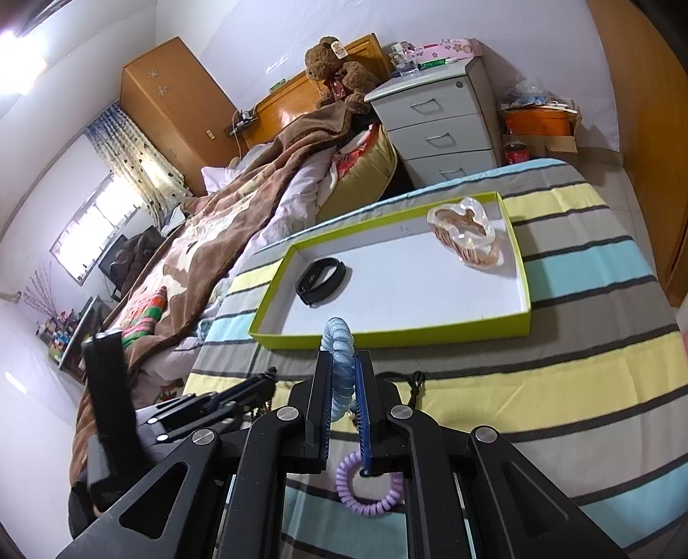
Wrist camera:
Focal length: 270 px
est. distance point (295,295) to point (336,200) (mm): 598
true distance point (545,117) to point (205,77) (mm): 2416
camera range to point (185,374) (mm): 559
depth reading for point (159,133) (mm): 1781
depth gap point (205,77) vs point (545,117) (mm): 928
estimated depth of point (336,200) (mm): 875
